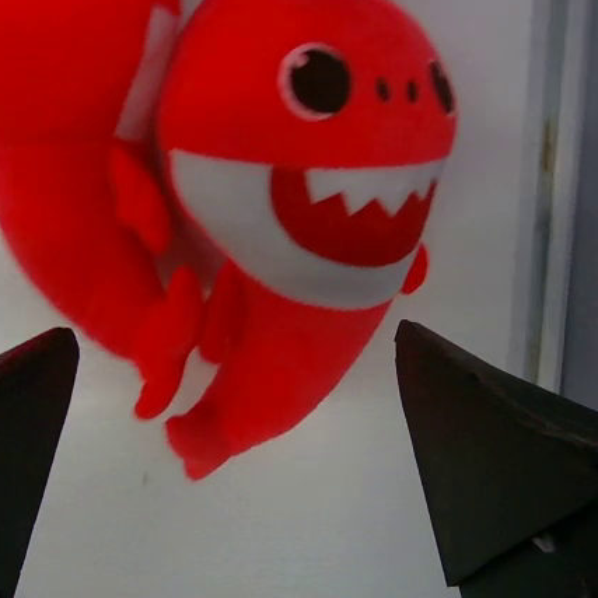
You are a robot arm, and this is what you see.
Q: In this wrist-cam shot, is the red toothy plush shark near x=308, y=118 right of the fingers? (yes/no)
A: Yes
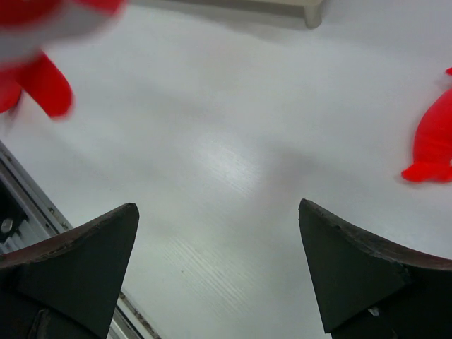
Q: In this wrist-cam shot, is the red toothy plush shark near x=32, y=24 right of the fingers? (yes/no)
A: No
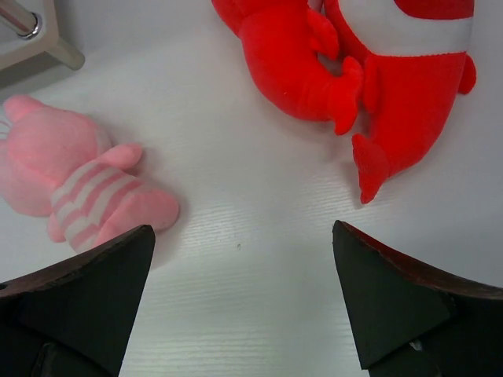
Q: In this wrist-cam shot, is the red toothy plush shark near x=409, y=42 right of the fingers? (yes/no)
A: Yes
